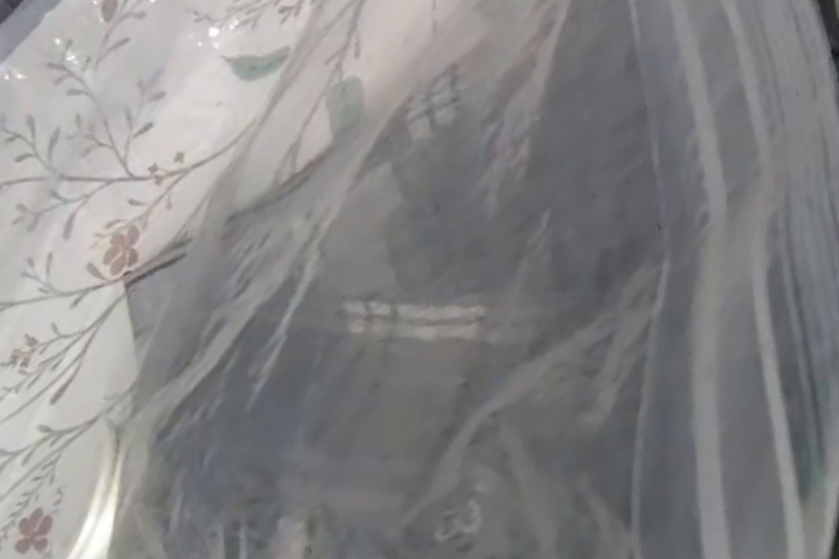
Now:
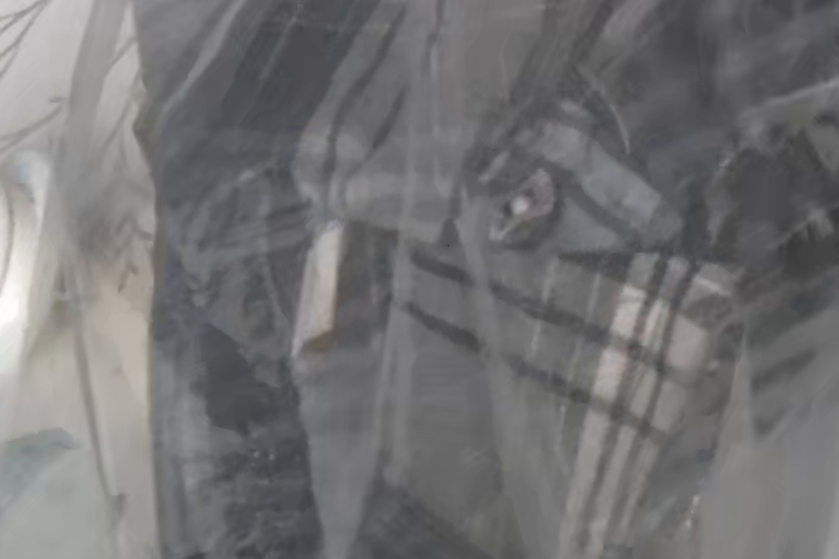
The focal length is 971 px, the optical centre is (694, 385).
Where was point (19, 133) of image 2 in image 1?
[85, 424]
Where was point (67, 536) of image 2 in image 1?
out of view
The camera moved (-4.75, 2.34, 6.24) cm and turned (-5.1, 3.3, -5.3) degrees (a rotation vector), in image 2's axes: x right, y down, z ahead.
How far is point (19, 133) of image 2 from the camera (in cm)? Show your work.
Match in image 1: (85, 424)
Lens distortion: small, but non-square pixels can throw off triangulation
Depth by eye ≈ 23.9 cm
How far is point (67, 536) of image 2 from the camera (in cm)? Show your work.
Match in image 1: out of view, so can't triangulate
Depth by eye ≈ 21.7 cm
